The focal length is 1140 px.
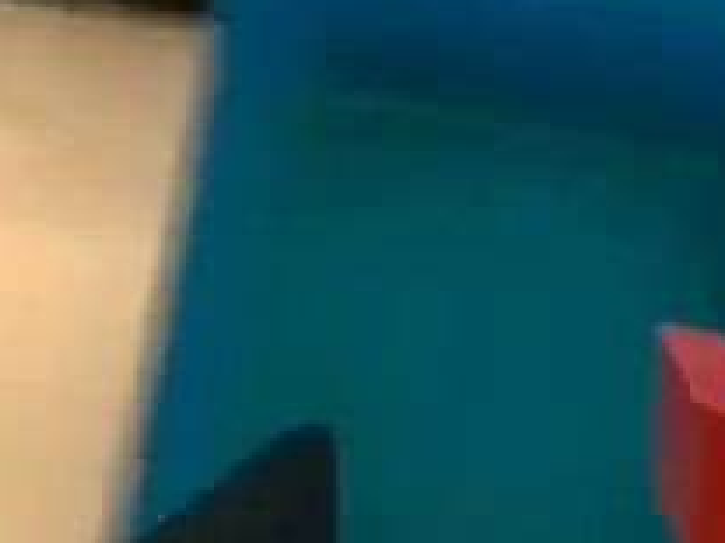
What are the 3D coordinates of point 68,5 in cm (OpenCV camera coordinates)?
(-6.4, -5.8, 25.6)

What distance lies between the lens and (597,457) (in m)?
0.232

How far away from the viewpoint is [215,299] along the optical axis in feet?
0.717

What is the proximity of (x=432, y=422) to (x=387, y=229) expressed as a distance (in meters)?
0.044

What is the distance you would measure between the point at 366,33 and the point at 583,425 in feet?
0.306

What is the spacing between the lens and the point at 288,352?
235 mm

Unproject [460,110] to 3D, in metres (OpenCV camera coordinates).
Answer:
(0.023, -0.036, 0.259)

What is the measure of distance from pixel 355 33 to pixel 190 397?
0.279ft

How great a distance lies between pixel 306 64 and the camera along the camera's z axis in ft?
0.806

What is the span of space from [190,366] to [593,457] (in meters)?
0.086

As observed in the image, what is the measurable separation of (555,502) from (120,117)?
122 millimetres

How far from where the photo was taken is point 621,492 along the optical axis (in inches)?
9.06

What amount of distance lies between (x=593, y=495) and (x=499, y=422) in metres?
0.024

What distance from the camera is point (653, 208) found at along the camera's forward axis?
25.5cm

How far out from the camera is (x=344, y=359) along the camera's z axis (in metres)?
0.236

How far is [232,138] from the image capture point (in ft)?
0.701

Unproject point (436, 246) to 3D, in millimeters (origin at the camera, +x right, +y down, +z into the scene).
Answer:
(17, -5, 248)

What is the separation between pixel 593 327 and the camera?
24.3 cm
